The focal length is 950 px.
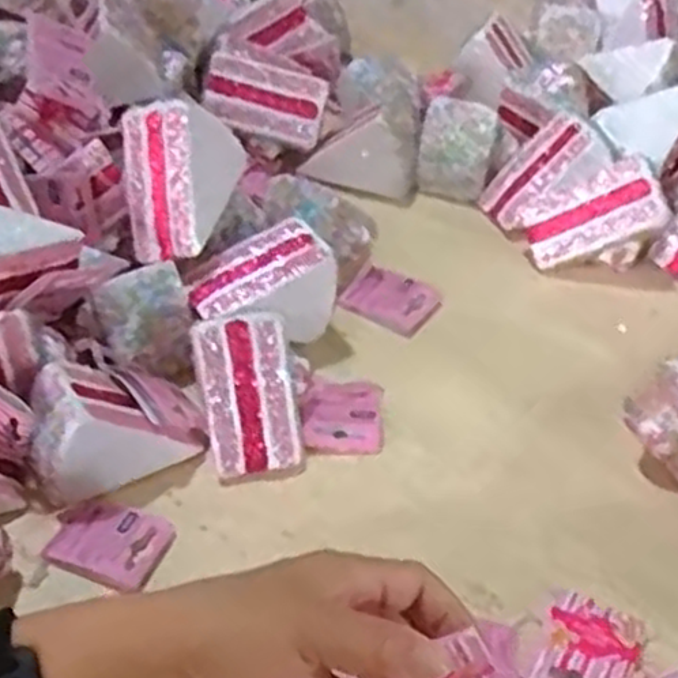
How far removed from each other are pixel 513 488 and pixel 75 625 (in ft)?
0.95

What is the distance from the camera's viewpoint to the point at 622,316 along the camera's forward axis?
0.63 meters

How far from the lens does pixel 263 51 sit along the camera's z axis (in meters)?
0.74

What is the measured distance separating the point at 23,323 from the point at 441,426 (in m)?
0.24

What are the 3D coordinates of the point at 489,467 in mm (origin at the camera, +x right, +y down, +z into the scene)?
(86, 74, 543)

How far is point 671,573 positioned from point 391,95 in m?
0.38

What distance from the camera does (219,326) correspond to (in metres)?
0.51

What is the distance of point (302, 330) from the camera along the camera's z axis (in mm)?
571

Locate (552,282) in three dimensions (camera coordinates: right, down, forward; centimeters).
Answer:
(14.2, -3.6, 65.2)

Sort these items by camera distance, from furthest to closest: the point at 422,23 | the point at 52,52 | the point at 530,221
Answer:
the point at 422,23
the point at 530,221
the point at 52,52

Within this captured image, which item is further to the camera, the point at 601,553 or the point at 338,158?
the point at 338,158

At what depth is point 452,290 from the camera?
64.1 cm

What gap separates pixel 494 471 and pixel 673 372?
0.11 meters

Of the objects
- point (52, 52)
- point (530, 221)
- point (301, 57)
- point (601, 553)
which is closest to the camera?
point (601, 553)

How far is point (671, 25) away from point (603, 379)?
14.54 inches

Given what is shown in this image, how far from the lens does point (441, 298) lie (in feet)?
2.05

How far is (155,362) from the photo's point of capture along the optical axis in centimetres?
53.6

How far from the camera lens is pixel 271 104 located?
2.239 ft

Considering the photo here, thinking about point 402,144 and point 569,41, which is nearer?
point 402,144

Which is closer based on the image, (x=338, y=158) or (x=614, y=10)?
(x=338, y=158)

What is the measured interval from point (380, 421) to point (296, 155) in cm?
25.7

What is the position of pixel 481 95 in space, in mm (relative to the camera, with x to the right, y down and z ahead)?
(112, -190, 789)

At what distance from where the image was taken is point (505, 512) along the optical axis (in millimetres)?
522
